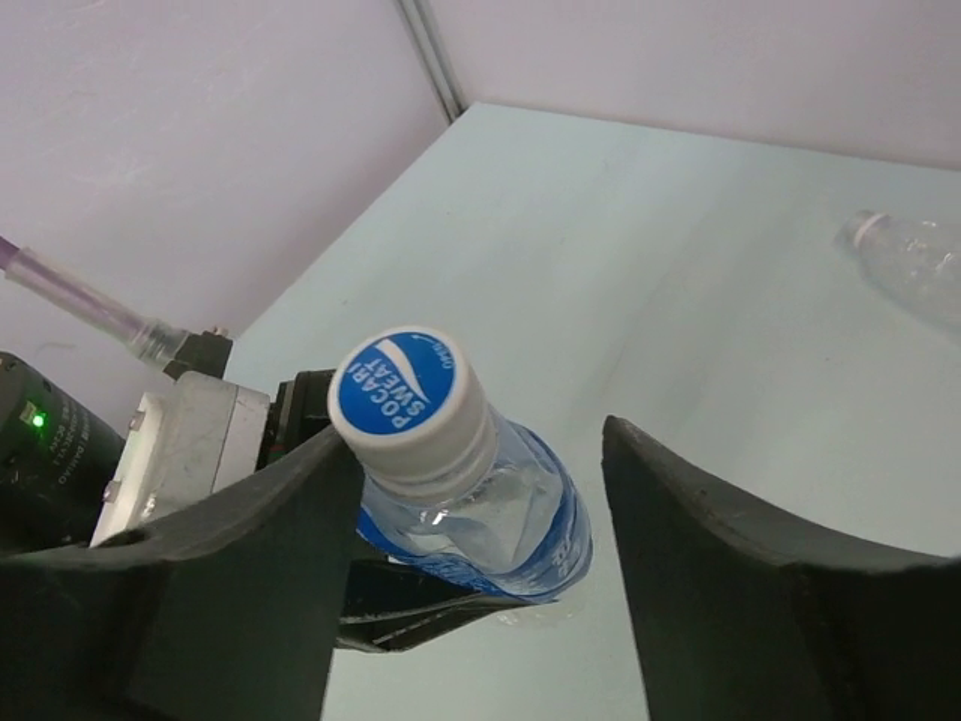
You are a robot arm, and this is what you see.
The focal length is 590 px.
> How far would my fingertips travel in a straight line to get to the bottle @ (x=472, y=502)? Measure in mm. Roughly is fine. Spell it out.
twenty millimetres
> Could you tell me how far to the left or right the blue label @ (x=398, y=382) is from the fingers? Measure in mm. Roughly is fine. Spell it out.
sixteen millimetres to the left
